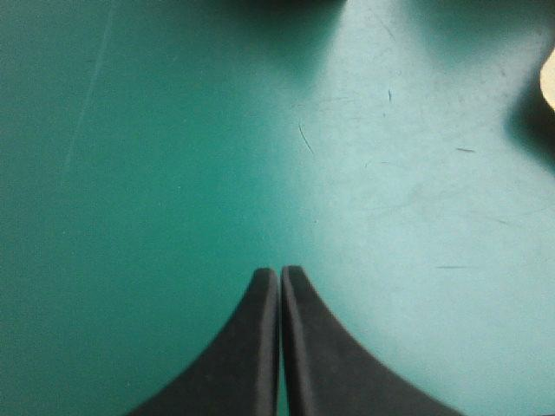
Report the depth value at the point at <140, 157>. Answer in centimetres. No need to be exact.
Around 25 cm.
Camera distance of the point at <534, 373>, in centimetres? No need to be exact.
19 cm, roughly.
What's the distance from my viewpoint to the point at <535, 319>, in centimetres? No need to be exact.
Somewhere near 19 cm.
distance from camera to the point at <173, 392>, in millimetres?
Looks like 65 mm.
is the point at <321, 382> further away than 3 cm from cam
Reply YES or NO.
YES
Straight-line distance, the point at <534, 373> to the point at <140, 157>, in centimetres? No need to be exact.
They're about 22 cm apart.
